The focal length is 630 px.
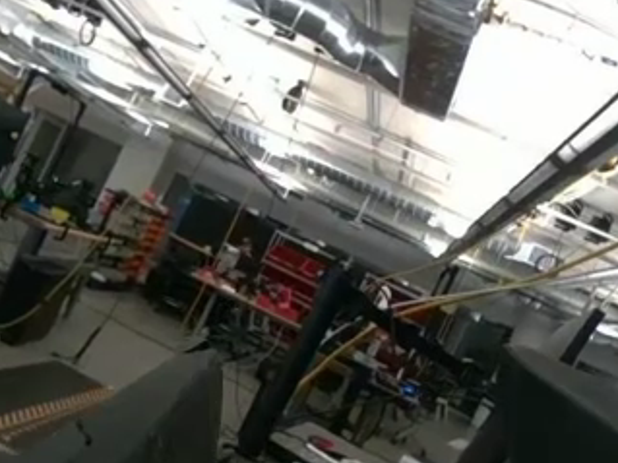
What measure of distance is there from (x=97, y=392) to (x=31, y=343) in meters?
0.66

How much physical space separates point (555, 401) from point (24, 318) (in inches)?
176.45

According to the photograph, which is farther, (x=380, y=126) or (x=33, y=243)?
(x=380, y=126)

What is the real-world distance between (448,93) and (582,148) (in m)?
1.07

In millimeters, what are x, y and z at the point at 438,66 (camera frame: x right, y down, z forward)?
(708, -897, 3470)

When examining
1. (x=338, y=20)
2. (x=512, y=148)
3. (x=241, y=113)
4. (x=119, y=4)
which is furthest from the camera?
(x=241, y=113)

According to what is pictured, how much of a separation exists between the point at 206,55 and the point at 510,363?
18.468 feet

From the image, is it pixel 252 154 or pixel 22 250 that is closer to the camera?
pixel 22 250

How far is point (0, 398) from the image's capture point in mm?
3196

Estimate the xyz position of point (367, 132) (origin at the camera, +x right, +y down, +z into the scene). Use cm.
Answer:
(49.1, -83.2, 536.8)

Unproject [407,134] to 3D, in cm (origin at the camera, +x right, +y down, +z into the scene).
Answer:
(78.7, -76.9, 505.4)

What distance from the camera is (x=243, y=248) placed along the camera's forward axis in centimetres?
564.5

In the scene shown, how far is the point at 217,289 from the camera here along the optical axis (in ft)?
18.76

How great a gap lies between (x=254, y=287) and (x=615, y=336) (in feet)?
10.10

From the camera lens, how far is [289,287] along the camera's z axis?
5.59 meters

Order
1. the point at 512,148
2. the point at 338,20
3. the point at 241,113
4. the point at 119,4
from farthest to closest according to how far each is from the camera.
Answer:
the point at 241,113
the point at 119,4
the point at 512,148
the point at 338,20

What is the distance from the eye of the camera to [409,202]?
5.27 m

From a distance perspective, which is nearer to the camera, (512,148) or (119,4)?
(512,148)

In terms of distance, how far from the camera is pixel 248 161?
18.348 feet

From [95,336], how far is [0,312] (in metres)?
0.82

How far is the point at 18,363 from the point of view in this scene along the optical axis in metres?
3.71

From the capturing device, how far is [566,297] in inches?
216.07

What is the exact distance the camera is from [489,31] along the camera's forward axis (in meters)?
3.37
